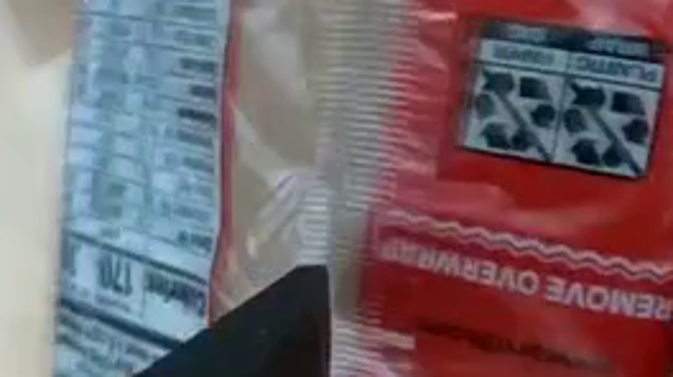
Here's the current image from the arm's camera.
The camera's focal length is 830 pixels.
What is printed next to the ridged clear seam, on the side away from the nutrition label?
A section with recycling symbols and upside-down text is next to the seam.

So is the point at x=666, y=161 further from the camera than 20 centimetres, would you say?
No

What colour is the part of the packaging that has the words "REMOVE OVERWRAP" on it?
That part of the packaging is red.

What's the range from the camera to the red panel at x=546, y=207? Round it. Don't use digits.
Nine centimetres

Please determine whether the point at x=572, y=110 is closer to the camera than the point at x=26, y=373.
Yes

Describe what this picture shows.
It shows a blurry, upside-down close-up of plastic food packaging with a nutrition label, a ridged clear seam and a printed section, with a dark pointed shape at the bottom edge.

